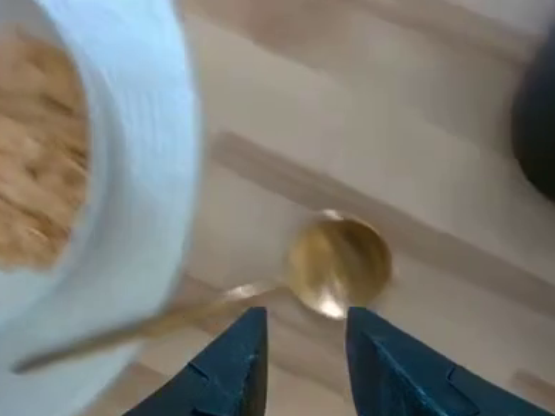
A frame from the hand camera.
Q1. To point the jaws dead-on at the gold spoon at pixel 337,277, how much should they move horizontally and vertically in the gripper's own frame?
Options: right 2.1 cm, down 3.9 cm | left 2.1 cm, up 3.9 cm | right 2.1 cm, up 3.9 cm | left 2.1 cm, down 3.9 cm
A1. right 2.1 cm, down 3.9 cm

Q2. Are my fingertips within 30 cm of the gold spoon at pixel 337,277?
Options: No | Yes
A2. Yes

